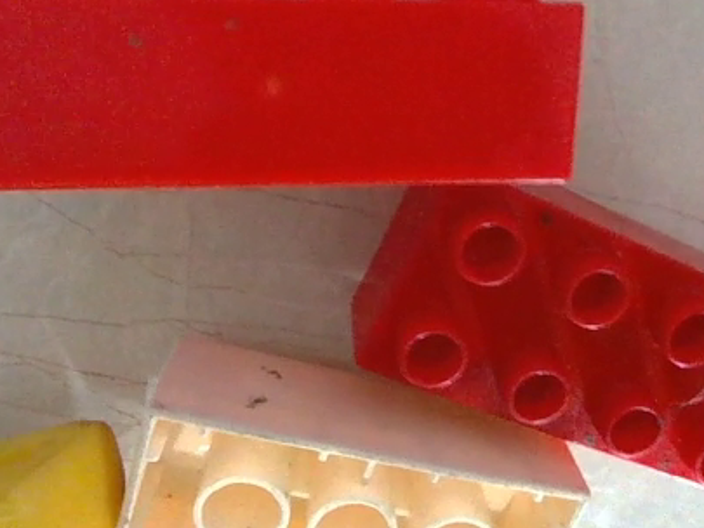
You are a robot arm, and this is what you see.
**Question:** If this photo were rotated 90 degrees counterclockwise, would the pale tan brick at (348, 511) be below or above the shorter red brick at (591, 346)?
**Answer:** below

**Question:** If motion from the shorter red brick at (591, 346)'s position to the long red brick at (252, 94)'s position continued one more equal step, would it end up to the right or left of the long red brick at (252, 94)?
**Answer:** left

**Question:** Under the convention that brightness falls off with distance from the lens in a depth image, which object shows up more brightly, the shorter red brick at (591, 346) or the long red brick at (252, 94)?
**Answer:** the long red brick

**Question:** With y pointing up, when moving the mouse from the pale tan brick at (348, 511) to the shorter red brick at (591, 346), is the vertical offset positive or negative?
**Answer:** positive

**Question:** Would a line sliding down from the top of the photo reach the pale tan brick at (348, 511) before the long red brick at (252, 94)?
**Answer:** no

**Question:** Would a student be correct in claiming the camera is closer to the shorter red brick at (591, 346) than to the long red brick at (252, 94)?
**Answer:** no

